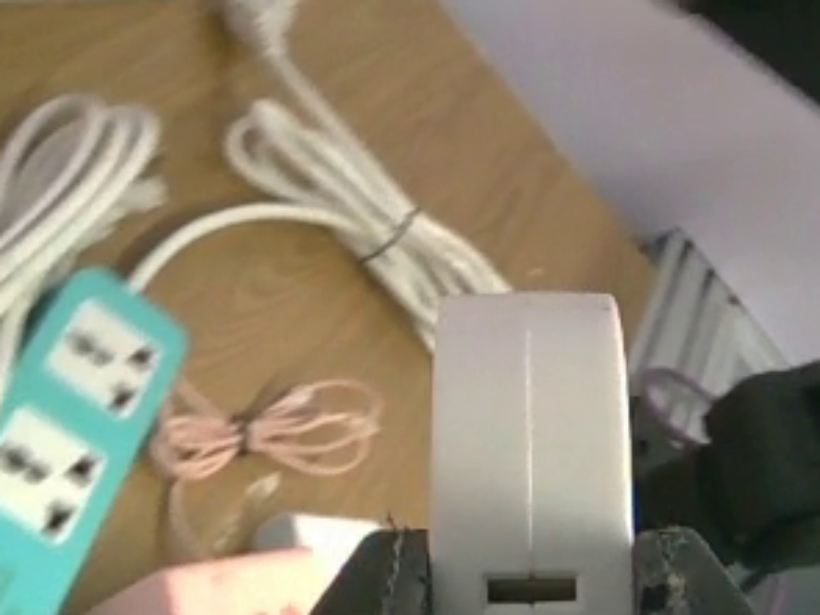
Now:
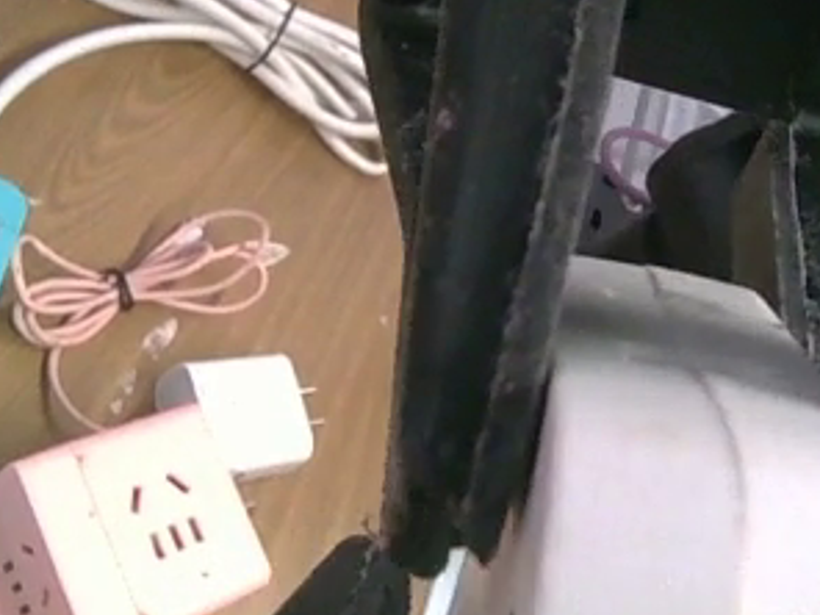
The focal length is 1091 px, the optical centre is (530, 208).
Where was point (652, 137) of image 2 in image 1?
[695, 385]
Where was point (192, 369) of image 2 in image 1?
[295, 519]
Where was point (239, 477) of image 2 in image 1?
out of view
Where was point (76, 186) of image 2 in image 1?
[212, 337]
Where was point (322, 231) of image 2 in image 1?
[407, 416]
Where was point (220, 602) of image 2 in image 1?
out of view
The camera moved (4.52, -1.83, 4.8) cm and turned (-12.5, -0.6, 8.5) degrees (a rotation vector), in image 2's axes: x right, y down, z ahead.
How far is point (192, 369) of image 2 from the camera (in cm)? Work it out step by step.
Same point in image 1: (295, 519)
Lens distortion: small
Without the rotation = (295, 519) rotated by (12.5, 0.6, -8.5) degrees = (345, 302)
Disparity in x = 345 − 192 = 153 px
Pixels from centre = 345 − 530 = -185 px
Depth = (focal length × move right − pixels from centre × move ahead) ÷ disparity = (1091 × 4.52 − (-185) × 4.8) ÷ 153 = (4931.32 − (-888)) ÷ 153 = 5819.32 ÷ 153 = 38.0 cm
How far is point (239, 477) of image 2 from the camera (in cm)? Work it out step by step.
Same point in image 1: out of view, so can't triangulate
Depth ≈ 38.2 cm
